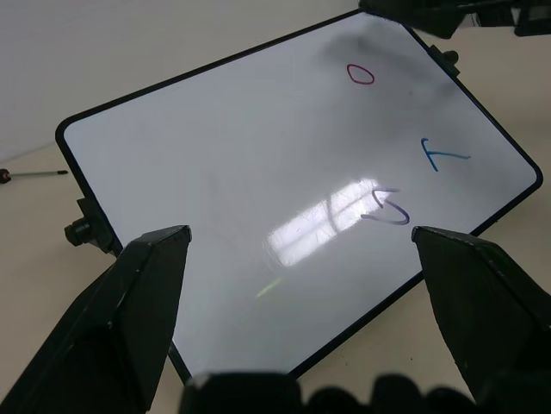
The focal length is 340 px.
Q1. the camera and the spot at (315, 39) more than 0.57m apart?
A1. No

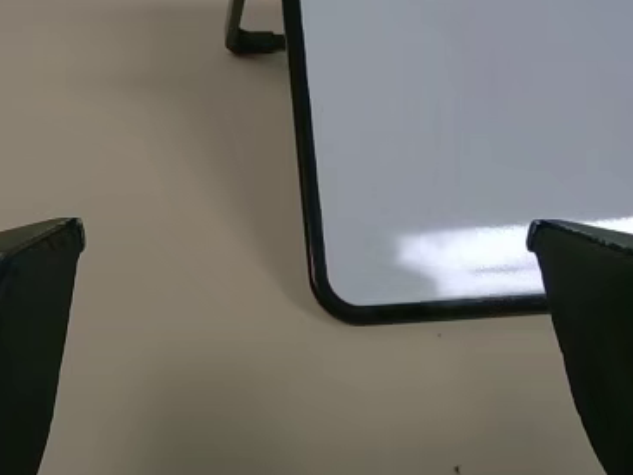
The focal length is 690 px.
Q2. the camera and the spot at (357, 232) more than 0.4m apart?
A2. No

